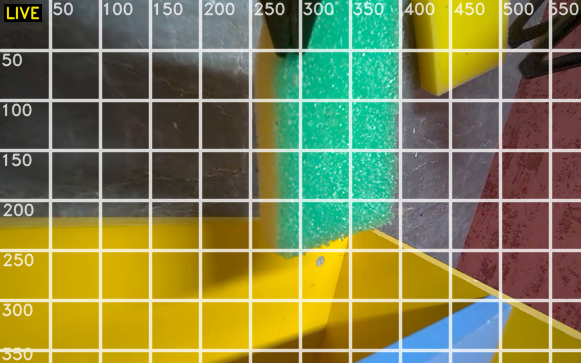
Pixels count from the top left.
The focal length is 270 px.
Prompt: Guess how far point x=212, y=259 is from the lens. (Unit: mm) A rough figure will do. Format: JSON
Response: {"value_mm": 183}

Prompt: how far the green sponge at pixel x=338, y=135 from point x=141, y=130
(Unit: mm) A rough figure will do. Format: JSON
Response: {"value_mm": 111}

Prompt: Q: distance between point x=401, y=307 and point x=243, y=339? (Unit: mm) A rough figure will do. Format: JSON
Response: {"value_mm": 128}

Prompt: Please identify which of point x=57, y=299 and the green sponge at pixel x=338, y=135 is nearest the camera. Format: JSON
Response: {"value": "green sponge at pixel x=338, y=135"}

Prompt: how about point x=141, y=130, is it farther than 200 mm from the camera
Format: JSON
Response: {"value": false}

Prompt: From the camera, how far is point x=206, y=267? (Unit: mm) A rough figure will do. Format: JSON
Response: {"value_mm": 182}

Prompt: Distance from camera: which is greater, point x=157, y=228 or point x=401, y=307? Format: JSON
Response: {"value": "point x=401, y=307"}

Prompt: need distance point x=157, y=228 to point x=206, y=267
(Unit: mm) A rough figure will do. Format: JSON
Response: {"value_mm": 42}

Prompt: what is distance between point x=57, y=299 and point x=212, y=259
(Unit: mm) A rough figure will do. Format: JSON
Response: {"value_mm": 81}

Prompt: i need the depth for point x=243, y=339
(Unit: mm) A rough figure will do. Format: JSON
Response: {"value_mm": 211}

